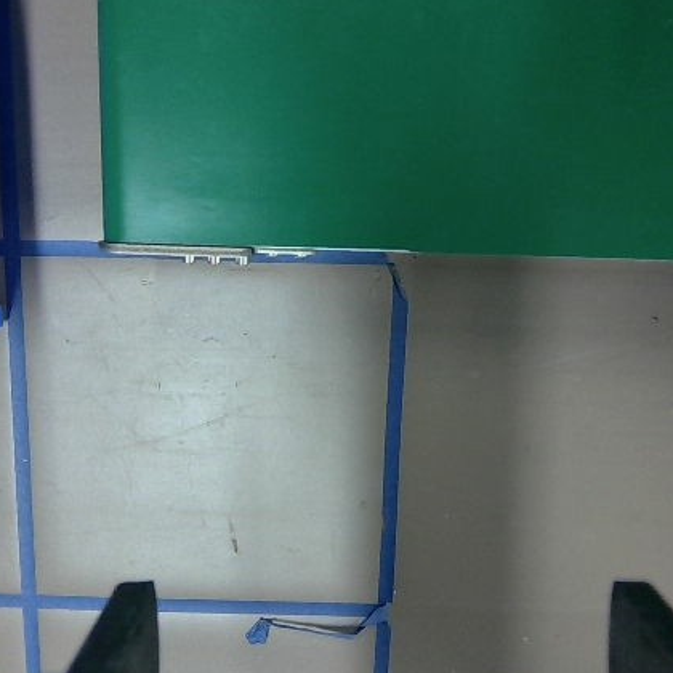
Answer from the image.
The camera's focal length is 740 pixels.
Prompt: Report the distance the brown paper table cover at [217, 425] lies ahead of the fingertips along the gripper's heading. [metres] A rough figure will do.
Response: 0.31 m.

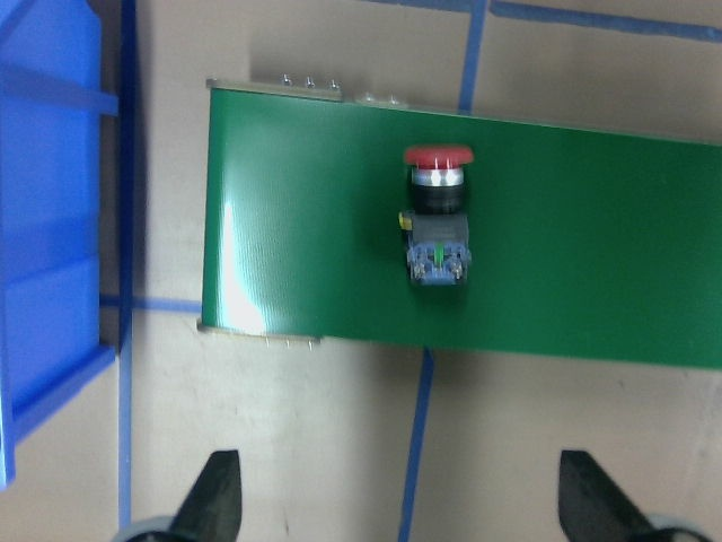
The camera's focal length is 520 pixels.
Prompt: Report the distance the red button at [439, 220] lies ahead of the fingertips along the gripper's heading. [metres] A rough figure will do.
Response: 0.16 m.

